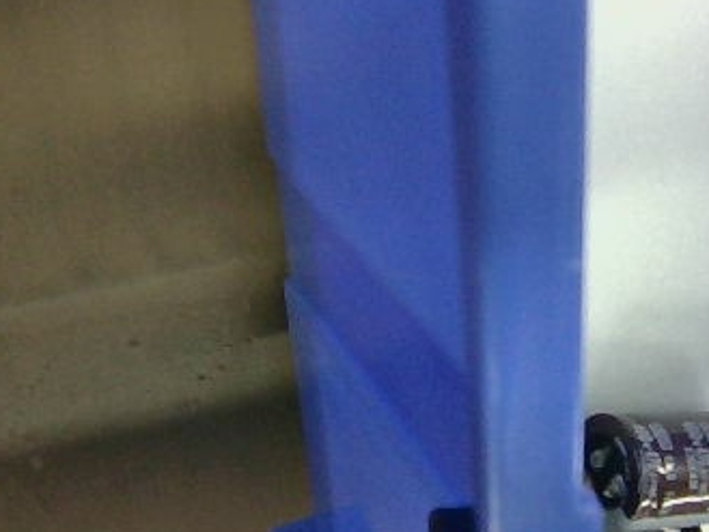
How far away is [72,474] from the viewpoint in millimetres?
283

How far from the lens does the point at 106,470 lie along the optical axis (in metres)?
0.286

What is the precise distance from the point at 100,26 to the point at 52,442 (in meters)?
0.113

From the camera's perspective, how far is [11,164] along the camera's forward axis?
24.7cm

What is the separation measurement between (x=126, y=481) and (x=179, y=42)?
0.125 meters

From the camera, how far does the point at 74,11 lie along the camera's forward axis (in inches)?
9.37

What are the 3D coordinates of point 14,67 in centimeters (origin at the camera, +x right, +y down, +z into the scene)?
(-7.9, -4.6, 23.8)

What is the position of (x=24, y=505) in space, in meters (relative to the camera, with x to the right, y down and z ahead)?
(-0.090, 0.066, 0.282)

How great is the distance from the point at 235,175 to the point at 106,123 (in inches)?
1.36

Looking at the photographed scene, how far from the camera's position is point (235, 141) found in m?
0.260

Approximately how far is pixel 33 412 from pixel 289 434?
72mm

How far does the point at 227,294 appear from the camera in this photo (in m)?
0.276

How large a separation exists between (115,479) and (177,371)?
1.44 inches

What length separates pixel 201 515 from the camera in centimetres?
30.1

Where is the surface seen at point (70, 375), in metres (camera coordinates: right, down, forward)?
(-0.075, 0.029, 0.272)

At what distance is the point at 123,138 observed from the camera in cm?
25.3

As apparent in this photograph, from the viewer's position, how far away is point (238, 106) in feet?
0.843
